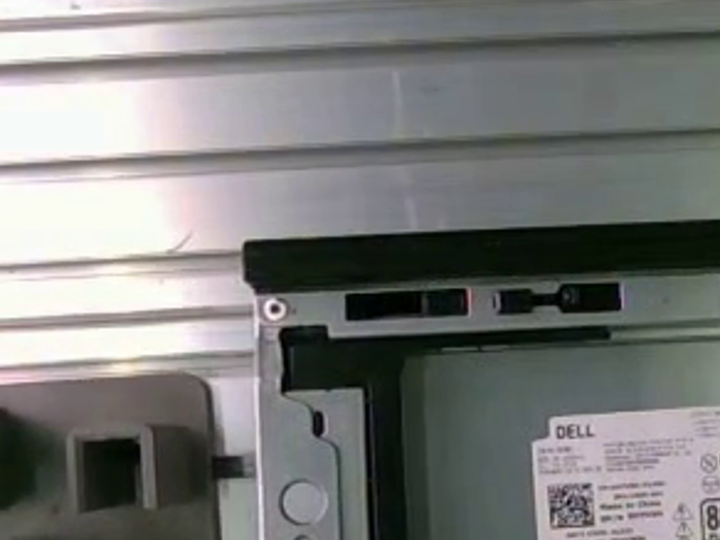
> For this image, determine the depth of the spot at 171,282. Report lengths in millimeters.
392 millimeters
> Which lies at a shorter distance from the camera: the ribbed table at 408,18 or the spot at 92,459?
the spot at 92,459
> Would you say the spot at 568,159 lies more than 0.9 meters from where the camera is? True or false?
false
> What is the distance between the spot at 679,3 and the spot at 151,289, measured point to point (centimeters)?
23.8 centimeters
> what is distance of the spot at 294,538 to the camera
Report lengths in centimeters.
20.2 centimeters
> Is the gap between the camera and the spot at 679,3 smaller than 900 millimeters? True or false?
true
